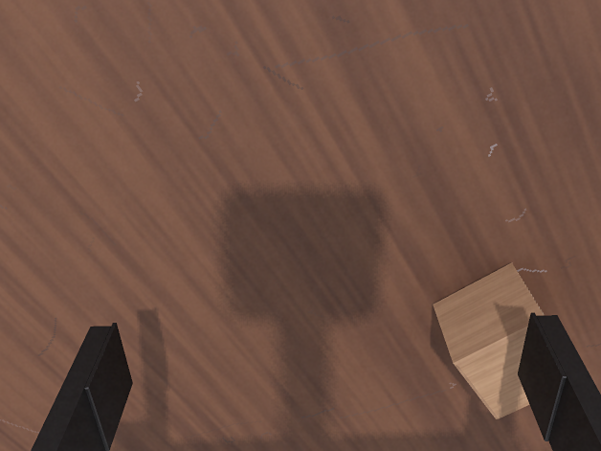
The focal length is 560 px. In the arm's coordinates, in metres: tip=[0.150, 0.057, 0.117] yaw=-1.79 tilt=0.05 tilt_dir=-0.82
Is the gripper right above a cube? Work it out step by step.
Cube: pixel (490, 336)
Going straight down, the gripper lands at: (318, 266)
Gap right in the image ~ 0.043 m
Gap up in the image ~ -0.009 m
Image right, in the arm's axes = (cos(yaw), sin(yaw)) = (cos(-1.79), sin(-1.79)) = (-0.217, -0.976)
Image up, in the arm's axes = (-sin(yaw), cos(yaw)) = (0.976, -0.217)
Move = gap right * image right + gap up * image up = 0.043 * (-0.217, -0.976) + (-0.009) * (0.976, -0.217) = (-0.018, -0.040) m
Goal = tip + move = (0.150, 0.057) + (-0.018, -0.040) = (0.132, 0.017) m
Distance to move = sqrt((-0.018)**2 + (-0.040)**2) = 0.044 m
Lined up (within 0.02 m)? 0.044 >= 0.02, so no
